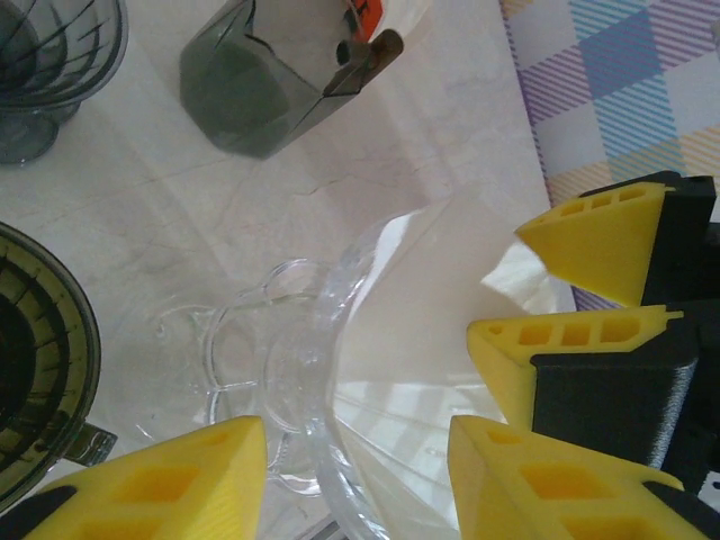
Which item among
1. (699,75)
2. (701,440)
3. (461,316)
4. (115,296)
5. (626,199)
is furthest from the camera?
(699,75)

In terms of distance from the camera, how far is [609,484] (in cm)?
6.3

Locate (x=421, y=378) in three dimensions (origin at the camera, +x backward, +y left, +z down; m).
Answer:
(-0.153, -0.024, 0.037)

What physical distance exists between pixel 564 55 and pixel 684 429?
2.264 feet

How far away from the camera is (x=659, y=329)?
11.4 centimetres

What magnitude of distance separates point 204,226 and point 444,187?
11.13 inches

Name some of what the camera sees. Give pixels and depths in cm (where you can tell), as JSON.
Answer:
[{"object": "clear glass dripper", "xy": [281, 371]}, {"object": "white paper coffee filter", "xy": [450, 326], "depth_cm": 15.4}]

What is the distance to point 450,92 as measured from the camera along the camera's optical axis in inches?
20.39

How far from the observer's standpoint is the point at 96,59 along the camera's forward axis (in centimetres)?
18.8

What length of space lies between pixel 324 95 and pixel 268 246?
0.383ft

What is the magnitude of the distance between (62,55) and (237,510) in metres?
0.22

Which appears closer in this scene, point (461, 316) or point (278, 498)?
point (461, 316)

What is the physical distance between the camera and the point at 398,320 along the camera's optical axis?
145mm

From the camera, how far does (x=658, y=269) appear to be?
7.21 inches

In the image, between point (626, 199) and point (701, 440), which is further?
point (626, 199)

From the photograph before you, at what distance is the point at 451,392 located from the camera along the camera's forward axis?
15.7cm

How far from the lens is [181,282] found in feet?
0.89

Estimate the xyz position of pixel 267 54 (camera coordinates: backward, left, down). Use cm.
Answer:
(-22.8, 4.5, -11.3)
